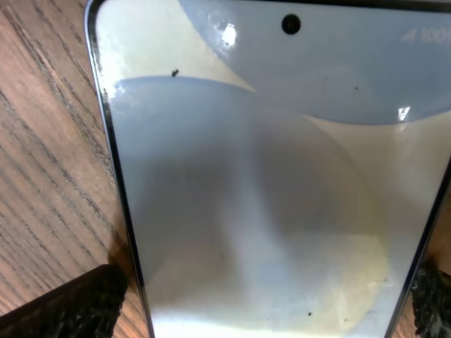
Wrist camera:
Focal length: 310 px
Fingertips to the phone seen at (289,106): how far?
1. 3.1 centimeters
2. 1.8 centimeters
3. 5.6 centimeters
3.
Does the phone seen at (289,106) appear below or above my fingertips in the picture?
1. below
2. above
2.
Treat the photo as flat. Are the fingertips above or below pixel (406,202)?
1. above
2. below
2.
